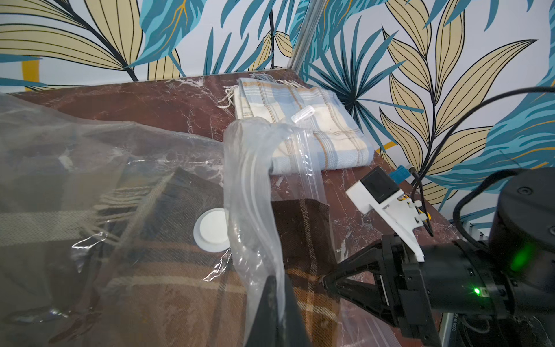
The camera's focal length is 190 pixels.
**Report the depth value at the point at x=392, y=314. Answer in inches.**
7.4

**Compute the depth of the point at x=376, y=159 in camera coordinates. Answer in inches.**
22.7

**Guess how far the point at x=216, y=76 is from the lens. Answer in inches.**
20.9

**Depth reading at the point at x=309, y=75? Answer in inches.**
29.5

